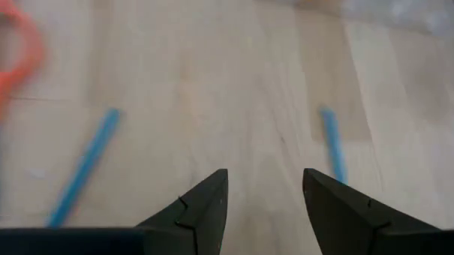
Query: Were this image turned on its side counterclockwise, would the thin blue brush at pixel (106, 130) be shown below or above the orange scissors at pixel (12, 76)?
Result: Above.
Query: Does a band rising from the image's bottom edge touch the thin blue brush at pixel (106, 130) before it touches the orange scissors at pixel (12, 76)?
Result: Yes.
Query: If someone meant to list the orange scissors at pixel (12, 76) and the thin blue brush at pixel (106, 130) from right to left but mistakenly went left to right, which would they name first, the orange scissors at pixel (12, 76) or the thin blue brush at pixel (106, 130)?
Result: The orange scissors.
